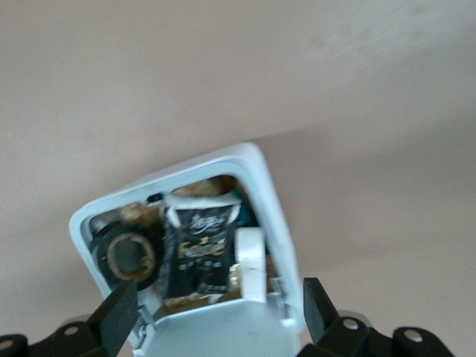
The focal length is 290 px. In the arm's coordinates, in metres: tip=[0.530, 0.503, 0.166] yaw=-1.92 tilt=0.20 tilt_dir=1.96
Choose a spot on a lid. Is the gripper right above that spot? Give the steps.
Lid: pixel (224, 335)
Going straight down, the gripper lands at: (240, 225)
Gap right in the picture ≈ -0.013 m
Gap up in the picture ≈ -0.094 m
Picture right, in the arm's axes = (cos(yaw), sin(yaw)) = (cos(-1.92), sin(-1.92)) = (-0.342, -0.940)
Picture up, in the arm's axes = (-sin(yaw), cos(yaw)) = (0.940, -0.342)
Move = gap right · picture right + gap up · picture up = -0.013 · (-0.342, -0.940) + (-0.094) · (0.940, -0.342) = (-0.084, 0.044) m
New position = tip + move = (0.530, 0.503) + (-0.084, 0.044) = (0.446, 0.547) m
Length of the move = √((-0.084)² + 0.044²) = 0.095 m
Lined up (within 0.02 m)? 0.095 ≥ 0.02, so no
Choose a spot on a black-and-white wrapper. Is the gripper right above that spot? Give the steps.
Black-and-white wrapper: pixel (198, 253)
Going straight down, the gripper lands at: (240, 225)
Gap right in the picture ≈ -0.035 m
Gap up in the picture ≈ -0.022 m
Picture right, in the arm's axes = (cos(yaw), sin(yaw)) = (cos(-1.92), sin(-1.92)) = (-0.342, -0.940)
Picture up, in the arm's axes = (-sin(yaw), cos(yaw)) = (0.940, -0.342)
Move = gap right · picture right + gap up · picture up = -0.035 · (-0.342, -0.940) + (-0.022) · (0.940, -0.342) = (-0.009, 0.040) m
New position = tip + move = (0.530, 0.503) + (-0.009, 0.040) = (0.521, 0.543) m
Length of the move = √((-0.009)² + 0.040²) = 0.041 m
Lined up (within 0.02 m)? 0.041 ≥ 0.02, so no
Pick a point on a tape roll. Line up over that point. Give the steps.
Tape roll: pixel (126, 256)
Going straight down, the gripper lands at: (240, 225)
Gap right in the picture ≈ -0.094 m
Gap up in the picture ≈ -0.023 m
Picture right, in the arm's axes = (cos(yaw), sin(yaw)) = (cos(-1.92), sin(-1.92)) = (-0.342, -0.940)
Picture up, in the arm's axes = (-sin(yaw), cos(yaw)) = (0.940, -0.342)
Move = gap right · picture right + gap up · picture up = -0.094 · (-0.342, -0.940) + (-0.023) · (0.940, -0.342) = (0.011, 0.096) m
New position = tip + move = (0.530, 0.503) + (0.011, 0.096) = (0.541, 0.599) m
Length of the move = √(0.011² + 0.096²) = 0.097 m
Lined up already (within 0.02 m)? 0.097 ≥ 0.02, so no
